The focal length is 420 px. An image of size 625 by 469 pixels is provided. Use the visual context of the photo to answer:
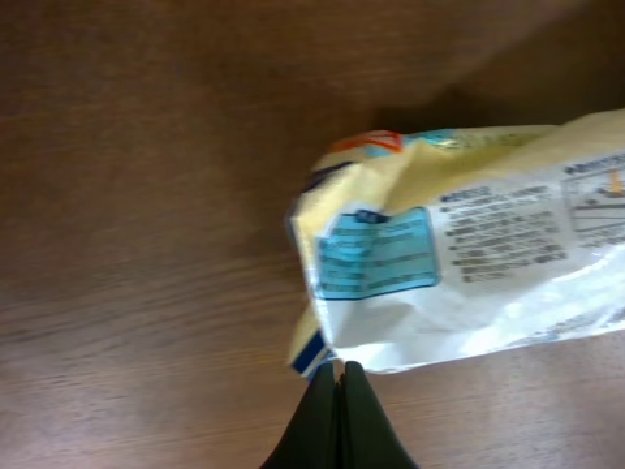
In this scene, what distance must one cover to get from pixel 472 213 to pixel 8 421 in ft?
0.84

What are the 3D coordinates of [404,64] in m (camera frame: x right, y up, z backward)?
(0.038, 0.071, -0.173)

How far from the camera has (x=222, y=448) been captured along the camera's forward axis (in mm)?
244

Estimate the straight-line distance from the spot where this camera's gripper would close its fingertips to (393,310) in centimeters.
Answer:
5.8

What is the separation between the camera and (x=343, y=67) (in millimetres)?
174

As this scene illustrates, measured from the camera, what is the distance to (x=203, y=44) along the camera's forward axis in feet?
0.56

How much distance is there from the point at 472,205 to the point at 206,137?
0.369 feet

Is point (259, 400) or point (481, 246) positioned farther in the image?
point (259, 400)

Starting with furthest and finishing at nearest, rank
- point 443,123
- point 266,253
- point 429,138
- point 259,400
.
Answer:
point 259,400 > point 266,253 > point 443,123 > point 429,138

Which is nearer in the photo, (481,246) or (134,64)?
(481,246)

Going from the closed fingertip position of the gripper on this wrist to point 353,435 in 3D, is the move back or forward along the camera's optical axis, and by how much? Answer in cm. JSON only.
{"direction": "back", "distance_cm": 3.1}

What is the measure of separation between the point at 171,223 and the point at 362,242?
94mm

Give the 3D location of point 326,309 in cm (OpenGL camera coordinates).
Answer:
(0.5, -2.6, -14.4)

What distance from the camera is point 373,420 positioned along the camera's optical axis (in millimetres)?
66

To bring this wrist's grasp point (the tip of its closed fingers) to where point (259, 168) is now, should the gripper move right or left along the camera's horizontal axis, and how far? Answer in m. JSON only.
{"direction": "left", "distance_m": 0.029}

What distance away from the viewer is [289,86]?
17.7cm

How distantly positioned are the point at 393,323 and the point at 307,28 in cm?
12.0

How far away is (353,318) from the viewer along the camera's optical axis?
0.486 feet

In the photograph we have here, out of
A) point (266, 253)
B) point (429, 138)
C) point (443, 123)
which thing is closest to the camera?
point (429, 138)

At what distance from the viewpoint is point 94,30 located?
0.556ft

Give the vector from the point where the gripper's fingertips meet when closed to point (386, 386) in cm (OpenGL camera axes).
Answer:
(3.4, -5.0, -13.5)

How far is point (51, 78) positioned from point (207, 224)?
0.08 m

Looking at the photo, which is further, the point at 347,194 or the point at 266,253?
the point at 266,253

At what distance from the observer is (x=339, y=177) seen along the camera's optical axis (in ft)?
0.47

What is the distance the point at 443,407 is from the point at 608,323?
4.18 inches

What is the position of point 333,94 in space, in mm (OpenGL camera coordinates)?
(9, 59, -178)

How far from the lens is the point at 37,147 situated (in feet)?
0.61
